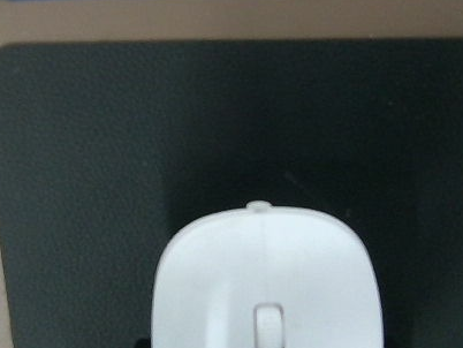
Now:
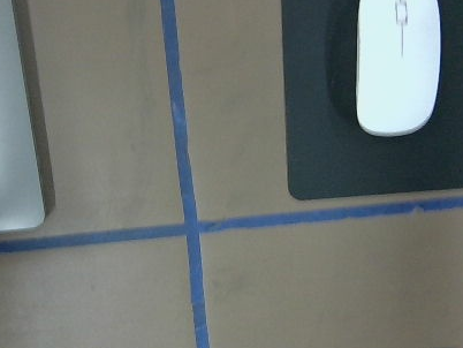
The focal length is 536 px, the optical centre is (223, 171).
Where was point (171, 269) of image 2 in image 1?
out of view
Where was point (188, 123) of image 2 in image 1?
out of view
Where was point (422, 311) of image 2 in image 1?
out of view
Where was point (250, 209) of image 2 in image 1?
out of view
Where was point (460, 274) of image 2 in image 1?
out of view
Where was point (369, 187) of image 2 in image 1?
out of view
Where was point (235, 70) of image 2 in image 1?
out of view
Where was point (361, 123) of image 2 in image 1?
out of view
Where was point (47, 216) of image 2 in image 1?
out of view
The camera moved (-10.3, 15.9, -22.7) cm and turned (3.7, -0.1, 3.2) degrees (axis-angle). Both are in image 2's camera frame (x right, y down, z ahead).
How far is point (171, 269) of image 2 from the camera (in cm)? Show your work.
Match in image 1: out of view, so can't triangulate
Depth by eye ≈ 42.1 cm
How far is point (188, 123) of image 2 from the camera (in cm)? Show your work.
Match in image 1: out of view, so can't triangulate
Depth by eye ≈ 39.7 cm
